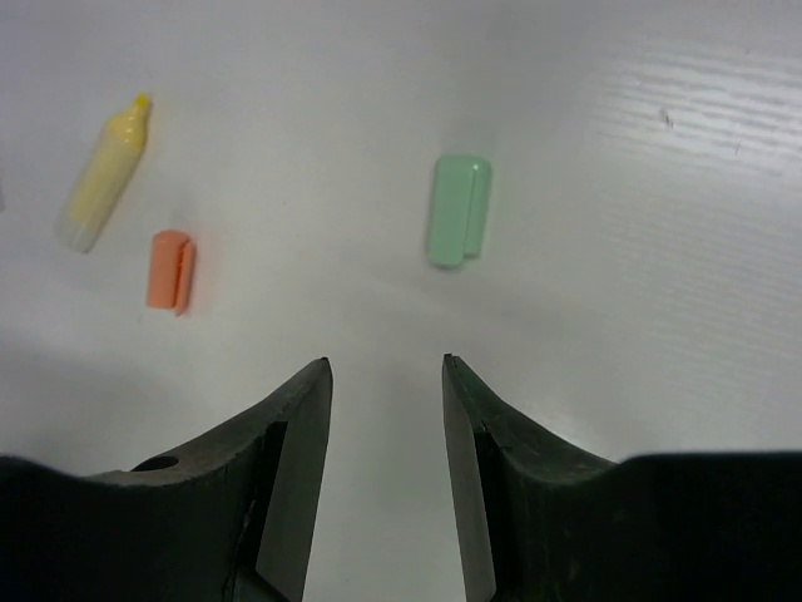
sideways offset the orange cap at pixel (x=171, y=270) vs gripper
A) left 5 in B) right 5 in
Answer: A
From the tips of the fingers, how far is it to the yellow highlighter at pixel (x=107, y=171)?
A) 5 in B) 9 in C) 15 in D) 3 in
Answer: B
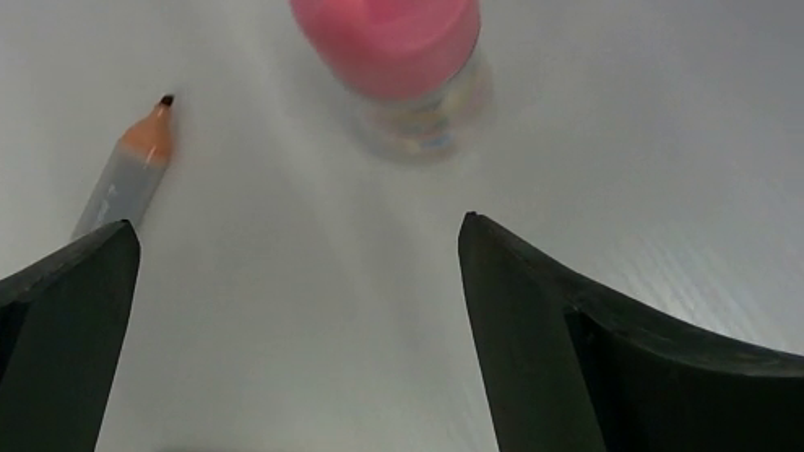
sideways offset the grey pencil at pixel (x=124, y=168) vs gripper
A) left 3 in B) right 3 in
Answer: A
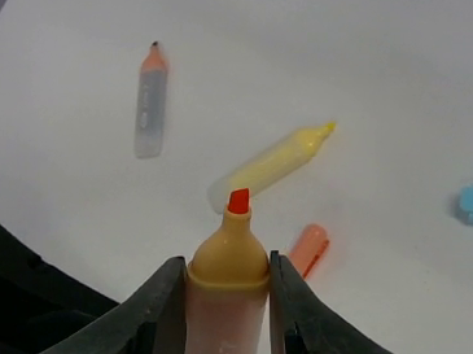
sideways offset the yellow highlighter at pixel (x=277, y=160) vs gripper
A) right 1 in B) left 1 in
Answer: A
